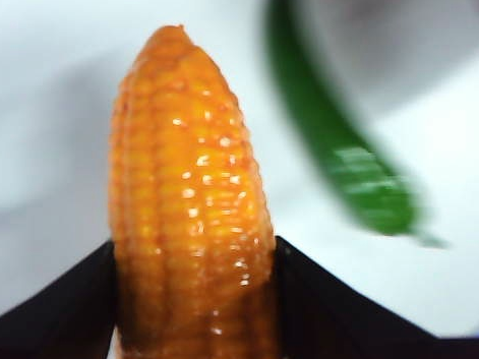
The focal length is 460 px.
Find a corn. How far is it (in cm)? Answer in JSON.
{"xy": [189, 250], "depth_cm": 10.4}
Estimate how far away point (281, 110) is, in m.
0.23
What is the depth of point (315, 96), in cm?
22.7
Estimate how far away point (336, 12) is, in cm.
23.4
